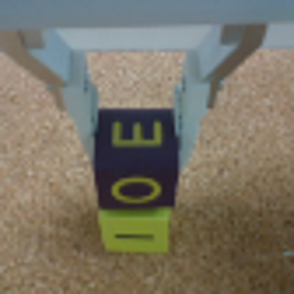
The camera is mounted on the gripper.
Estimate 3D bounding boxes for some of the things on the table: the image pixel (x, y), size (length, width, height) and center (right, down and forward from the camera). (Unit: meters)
lime green block: [145, 229], [0.038, 0.014, 0.033], [-0.003, 0.043, 0.187] m

